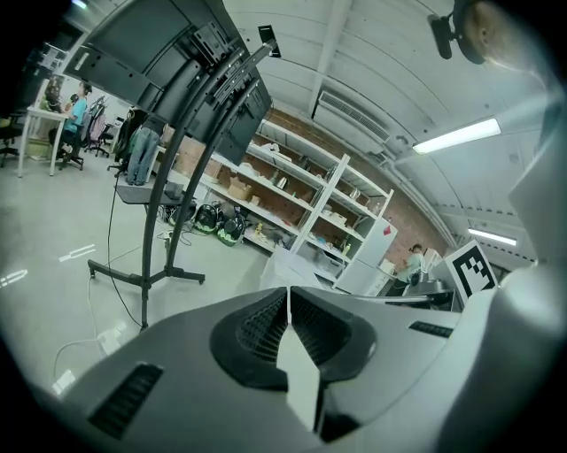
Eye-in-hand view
closest between the spot at pixel (249, 257) and the spot at pixel (285, 248):
the spot at pixel (249, 257)
Euclidean the spot at pixel (241, 109)–the spot at pixel (198, 235):
5.0 feet
closer to viewer the spot at pixel (402, 264) vs the spot at pixel (198, 235):
the spot at pixel (198, 235)
the spot at pixel (241, 109) camera range:
2.4 feet
measured distance the spot at pixel (285, 248) to the spot at pixel (404, 286):
8.2 feet
